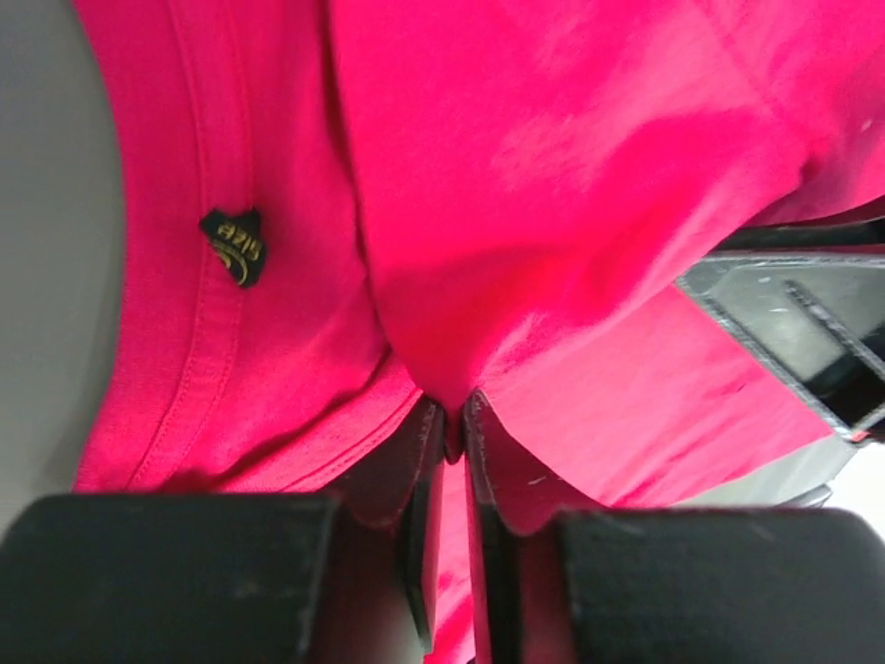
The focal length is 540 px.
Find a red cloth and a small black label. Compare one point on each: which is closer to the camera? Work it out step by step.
Red cloth: pixel (553, 166), depth ~ 14.5 cm
Small black label: pixel (234, 245), depth ~ 10.4 cm
Depths: 10.4 < 14.5
Closer to the camera: small black label
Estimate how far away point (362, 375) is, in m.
0.154
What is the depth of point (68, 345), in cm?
10.9
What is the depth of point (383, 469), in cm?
9.0
